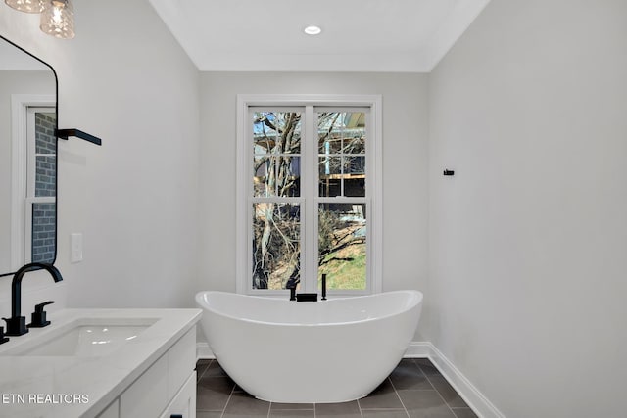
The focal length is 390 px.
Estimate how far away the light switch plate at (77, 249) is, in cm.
164.8
